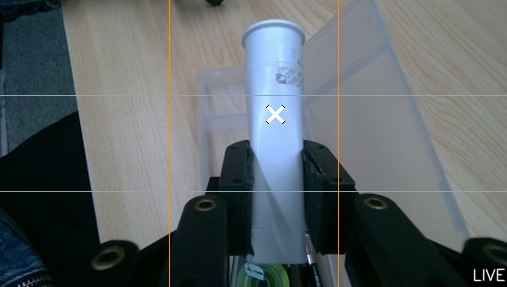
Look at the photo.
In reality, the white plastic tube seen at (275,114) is 1.9 centimetres wide.
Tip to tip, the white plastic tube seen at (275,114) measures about 8.8 centimetres.
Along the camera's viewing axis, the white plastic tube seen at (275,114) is 9.5 centimetres out.
